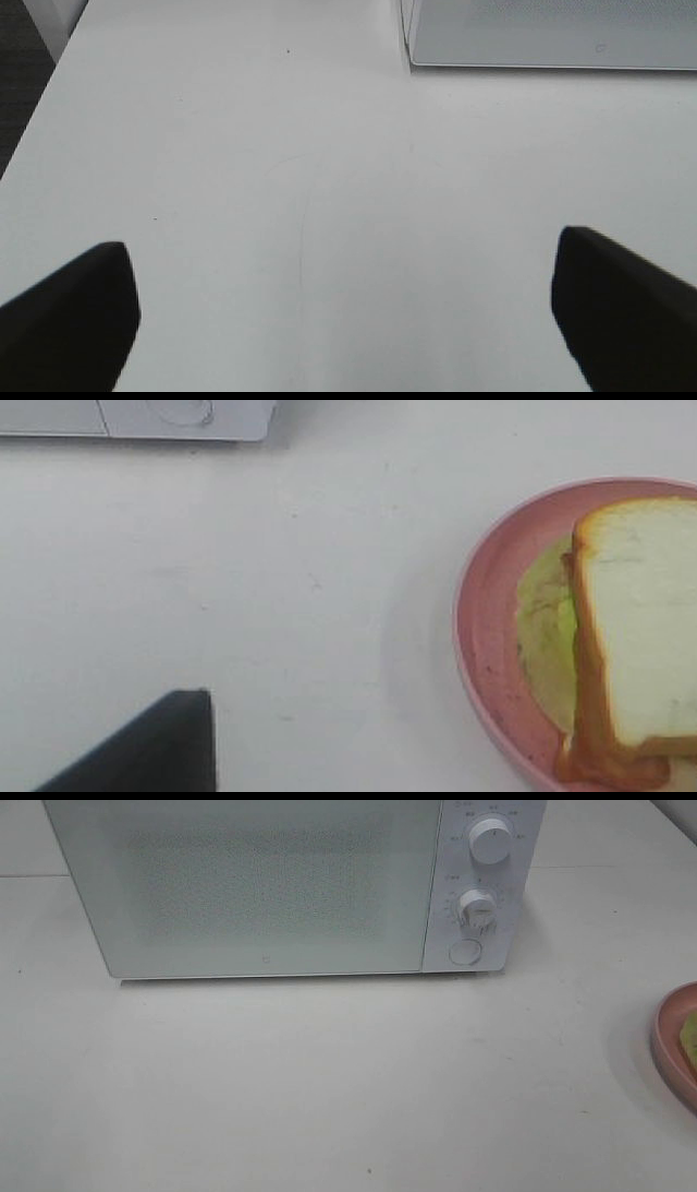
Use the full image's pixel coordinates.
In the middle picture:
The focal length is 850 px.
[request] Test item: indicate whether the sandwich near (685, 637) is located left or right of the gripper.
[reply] Right
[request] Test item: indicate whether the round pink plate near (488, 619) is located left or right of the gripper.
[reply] Right
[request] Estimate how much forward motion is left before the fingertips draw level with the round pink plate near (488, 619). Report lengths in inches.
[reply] 11.6 inches
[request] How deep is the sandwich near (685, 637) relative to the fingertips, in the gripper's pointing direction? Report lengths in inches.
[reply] 9.5 inches
